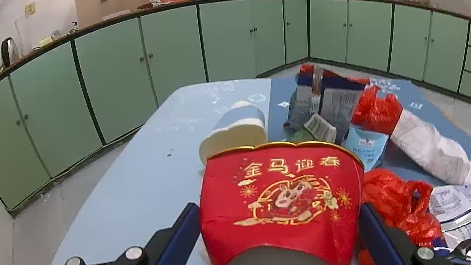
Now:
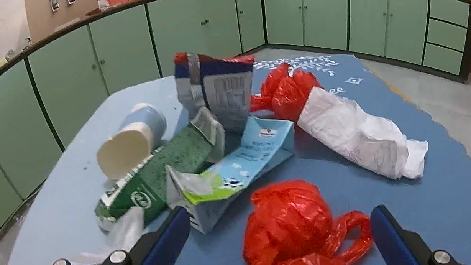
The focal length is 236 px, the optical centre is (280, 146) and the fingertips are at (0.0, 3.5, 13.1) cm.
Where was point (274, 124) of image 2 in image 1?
[372, 136]
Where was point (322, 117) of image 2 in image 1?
[408, 134]
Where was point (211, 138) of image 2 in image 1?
[327, 140]
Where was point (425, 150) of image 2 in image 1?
out of view
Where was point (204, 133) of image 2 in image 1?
[316, 136]
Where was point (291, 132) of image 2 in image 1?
[386, 144]
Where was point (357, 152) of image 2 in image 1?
[432, 164]
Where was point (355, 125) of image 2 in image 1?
[433, 143]
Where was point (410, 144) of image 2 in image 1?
[469, 163]
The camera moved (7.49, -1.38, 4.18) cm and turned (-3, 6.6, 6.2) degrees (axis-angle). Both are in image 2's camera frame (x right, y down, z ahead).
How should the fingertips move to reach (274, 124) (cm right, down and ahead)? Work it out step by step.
Same point in image 1: (372, 136)
Lens distortion: too large to triangulate
Depth ≈ 20.9 cm
Right of the camera = (x - centre x) · depth / focal length = (274 - 280) · 20.9 / 236 = -0.5 cm
Down from the camera = (y - centre y) · depth / focal length = (124 - 146) · 20.9 / 236 = -1.9 cm
From the fingertips = (right, down, depth) - fingertips = (-0.5, -1.9, 20.9) - (0.0, 3.5, 13.1) = (-0.5, -5.4, 7.8) cm
Would closing now pinch that exact spot? no
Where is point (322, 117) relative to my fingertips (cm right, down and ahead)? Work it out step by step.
Same point in image 1: (408, 134)
Lens distortion: too large to triangulate
Depth ≈ 20.6 cm
Right of the camera = (x - centre x) · depth / focal length = (322 - 280) · 20.6 / 236 = 3.7 cm
Down from the camera = (y - centre y) · depth / focal length = (117 - 146) · 20.6 / 236 = -2.5 cm
From the fingertips = (right, down, depth) - fingertips = (3.7, -2.5, 20.6) - (0.0, 3.5, 13.1) = (3.7, -6.0, 7.5) cm
Would closing now pinch that exact spot? no
